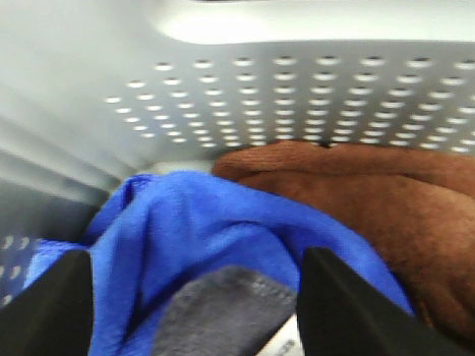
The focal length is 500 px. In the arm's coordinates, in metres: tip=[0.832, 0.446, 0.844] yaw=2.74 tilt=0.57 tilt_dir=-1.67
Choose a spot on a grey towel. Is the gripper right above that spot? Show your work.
Grey towel: pixel (195, 344)
Spot straight below the gripper: (209, 278)
Gap right in the image: about -0.003 m
Gap up in the image: about -0.018 m
Image right, in the arm's axes = (cos(yaw), sin(yaw)) = (cos(2.74), sin(2.74)) = (-0.920, 0.391)
Image up, in the arm's axes = (-sin(yaw), cos(yaw)) = (-0.391, -0.920)
Move = gap right * image right + gap up * image up = -0.003 * (-0.920, 0.391) + (-0.018) * (-0.391, -0.920) = (0.010, 0.015) m
Target = tip + move = (0.832, 0.446) + (0.010, 0.015) = (0.842, 0.461) m
Length of the move = sqrt(0.010^2 + 0.015^2) = 0.018 m
Lined up (within 0.02 m)? 0.018 < 0.02, so yes
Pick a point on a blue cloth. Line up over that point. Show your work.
Blue cloth: pixel (176, 227)
Spot straight below the gripper: (209, 278)
Gap right in the image: about -0.012 m
Gap up in the image: about 0.015 m
Image right, in the arm's axes = (cos(yaw), sin(yaw)) = (cos(2.74), sin(2.74)) = (-0.920, 0.391)
Image up, in the arm's axes = (-sin(yaw), cos(yaw)) = (-0.391, -0.920)
Move = gap right * image right + gap up * image up = -0.012 * (-0.920, 0.391) + 0.015 * (-0.391, -0.920) = (0.005, -0.018) m
Target = tip + move = (0.832, 0.446) + (0.005, -0.018) = (0.837, 0.428) m
Length of the move = sqrt(0.005^2 + (-0.018)^2) = 0.019 m
Lined up before moving (within 0.02 m)? 0.019 < 0.02, so yes
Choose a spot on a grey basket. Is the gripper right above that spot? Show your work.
Grey basket: pixel (23, 65)
Spot straight below the gripper: (209, 278)
Gap right in the image: about -0.039 m
Gap up in the image: about 0.052 m
Image right, in the arm's axes = (cos(yaw), sin(yaw)) = (cos(2.74), sin(2.74)) = (-0.920, 0.391)
Image up, in the arm's axes = (-sin(yaw), cos(yaw)) = (-0.391, -0.920)
Move = gap right * image right + gap up * image up = -0.039 * (-0.920, 0.391) + 0.052 * (-0.391, -0.920) = (0.016, -0.063) m
Target = tip + move = (0.832, 0.446) + (0.016, -0.063) = (0.848, 0.383) m
Length of the move = sqrt(0.016^2 + (-0.063)^2) = 0.065 m
Lined up (within 0.02 m)? 0.065 >= 0.02, so no
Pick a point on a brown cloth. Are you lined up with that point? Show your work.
Brown cloth: pixel (399, 218)
Spot straight below the gripper: (209, 278)
Gap right in the image: about 0.062 m
Gap up in the image: about 0.020 m
Image right, in the arm's axes = (cos(yaw), sin(yaw)) = (cos(2.74), sin(2.74)) = (-0.920, 0.391)
Image up, in the arm's axes = (-sin(yaw), cos(yaw)) = (-0.391, -0.920)
Move = gap right * image right + gap up * image up = 0.062 * (-0.920, 0.391) + 0.020 * (-0.391, -0.920) = (-0.065, 0.006) m
Target = tip + move = (0.832, 0.446) + (-0.065, 0.006) = (0.767, 0.452) m
Length of the move = sqrt((-0.065)^2 + 0.006^2) = 0.065 m
Lined up (within 0.02 m)? 0.065 >= 0.02, so no
